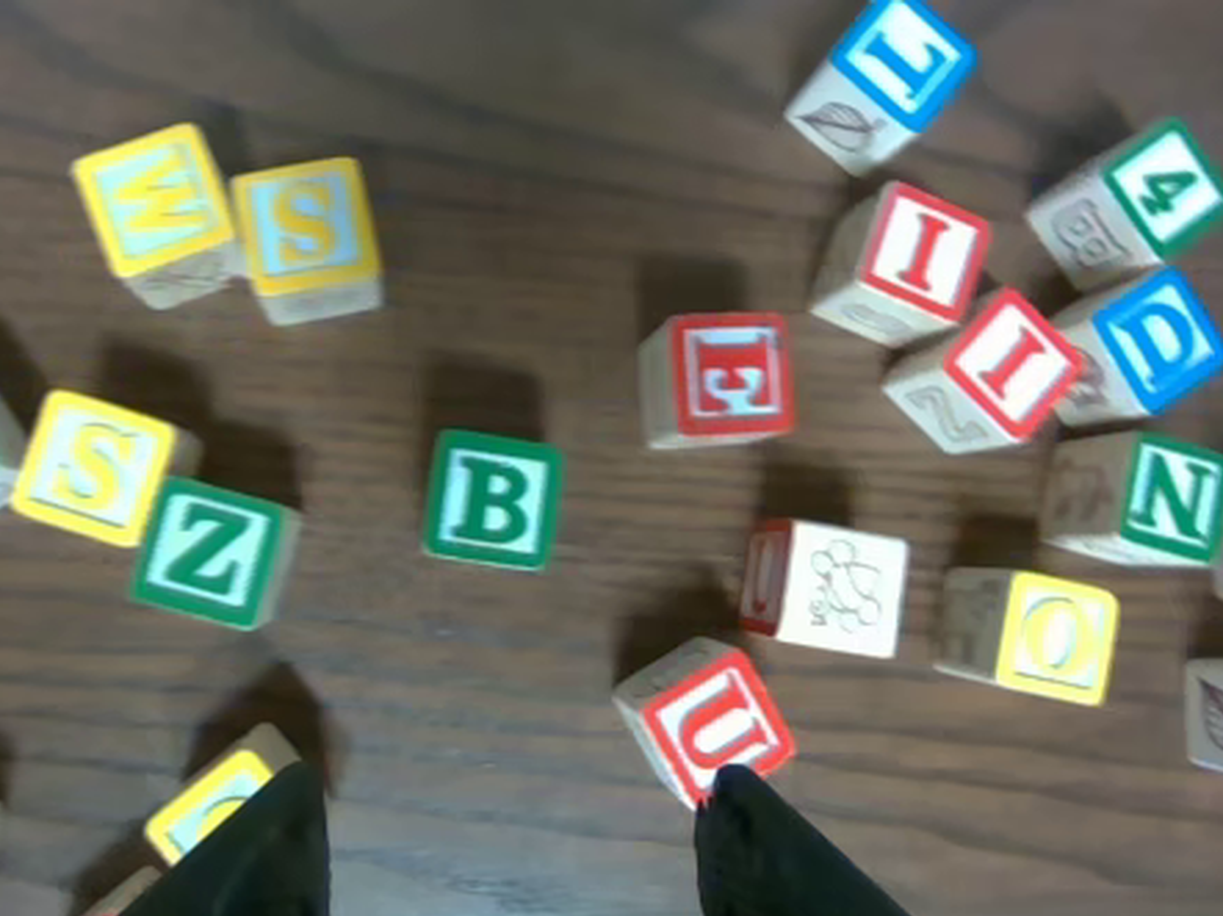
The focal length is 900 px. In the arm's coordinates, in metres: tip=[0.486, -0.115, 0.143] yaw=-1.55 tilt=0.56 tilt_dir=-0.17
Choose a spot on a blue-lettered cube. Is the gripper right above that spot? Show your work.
Blue-lettered cube: pixel (1144, 333)
Spot straight below the gripper: (435, 673)
Error right in the picture ≈ 0.182 m
Error up in the picture ≈ 0.092 m
Picture right, in the arm's axes = (cos(yaw), sin(yaw)) = (cos(-1.55), sin(-1.55)) = (0.021, -1.000)
Picture up, in the arm's axes = (-sin(yaw), cos(yaw)) = (1.000, 0.021)
Move = error right × picture right + error up × picture up = 0.182 × (0.021, -1.000) + 0.092 × (1.000, 0.021) = (0.096, -0.180) m
Goal = tip + move = (0.486, -0.115) + (0.096, -0.180) = (0.582, -0.295) m
Distance to move = √(0.096² + (-0.180)²) = 0.204 m
Lined up (within 0.02 m)? 0.204 ≥ 0.02, so no
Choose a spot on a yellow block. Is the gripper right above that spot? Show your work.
Yellow block: pixel (1063, 612)
Spot straight below the gripper: (435, 673)
Error right in the picture ≈ 0.157 m
Error up in the picture ≈ 0.019 m
Picture right, in the arm's axes = (cos(yaw), sin(yaw)) = (cos(-1.55), sin(-1.55)) = (0.021, -1.000)
Picture up, in the arm's axes = (-sin(yaw), cos(yaw)) = (1.000, 0.021)
Move = error right × picture right + error up × picture up = 0.157 × (0.021, -1.000) + 0.019 × (1.000, 0.021) = (0.022, -0.157) m
Goal = tip + move = (0.486, -0.115) + (0.022, -0.157) = (0.508, -0.272) m
Distance to move = √(0.022² + (-0.157)²) = 0.159 m
Lined up (within 0.02 m)? 0.159 ≥ 0.02, so no
